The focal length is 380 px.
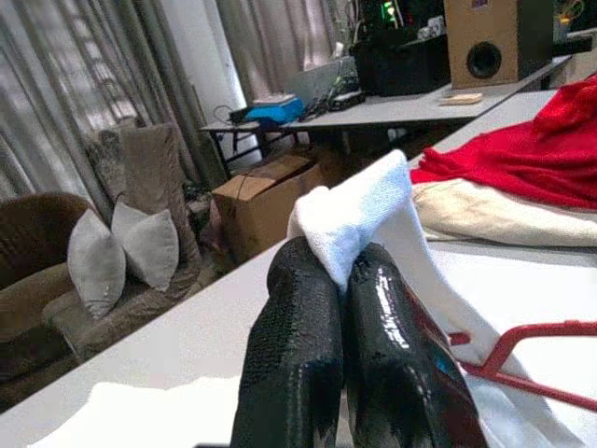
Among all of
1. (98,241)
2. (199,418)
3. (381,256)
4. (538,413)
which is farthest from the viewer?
(98,241)

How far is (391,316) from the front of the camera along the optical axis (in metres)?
0.063

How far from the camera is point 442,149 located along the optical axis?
77.3 centimetres

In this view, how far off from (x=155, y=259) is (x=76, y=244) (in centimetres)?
21.2

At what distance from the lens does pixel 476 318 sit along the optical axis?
0.608ft

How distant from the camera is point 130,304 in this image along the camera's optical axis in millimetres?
1045

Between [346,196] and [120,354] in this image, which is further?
[120,354]

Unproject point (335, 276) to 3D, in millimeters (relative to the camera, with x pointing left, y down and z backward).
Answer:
(-7, 10, -72)

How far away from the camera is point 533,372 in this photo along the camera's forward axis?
283 mm

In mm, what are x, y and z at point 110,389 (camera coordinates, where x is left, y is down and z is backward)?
(186, 161, -372)

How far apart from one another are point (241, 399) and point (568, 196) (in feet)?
1.621

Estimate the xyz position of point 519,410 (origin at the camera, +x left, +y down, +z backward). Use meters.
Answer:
(-0.141, 0.119, -0.243)

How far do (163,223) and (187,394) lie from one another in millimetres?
837

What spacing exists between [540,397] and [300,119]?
1339 mm

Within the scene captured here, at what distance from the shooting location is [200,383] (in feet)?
1.194

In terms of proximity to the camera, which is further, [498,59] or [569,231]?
[498,59]

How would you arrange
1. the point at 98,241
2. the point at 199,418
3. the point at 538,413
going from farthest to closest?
the point at 98,241, the point at 199,418, the point at 538,413

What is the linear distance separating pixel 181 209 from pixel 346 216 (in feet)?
3.763

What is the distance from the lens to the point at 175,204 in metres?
1.155

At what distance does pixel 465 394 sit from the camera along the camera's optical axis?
0.062m

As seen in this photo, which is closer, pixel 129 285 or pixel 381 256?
pixel 381 256

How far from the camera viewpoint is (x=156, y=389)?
360 millimetres

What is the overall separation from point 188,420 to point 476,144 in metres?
0.637
